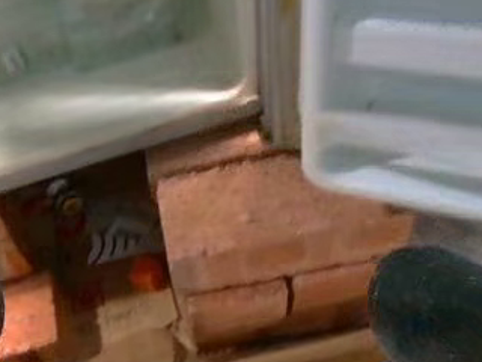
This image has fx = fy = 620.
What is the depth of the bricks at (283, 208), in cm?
55.7
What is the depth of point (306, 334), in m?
0.631
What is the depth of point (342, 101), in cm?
35.6
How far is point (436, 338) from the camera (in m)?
0.084
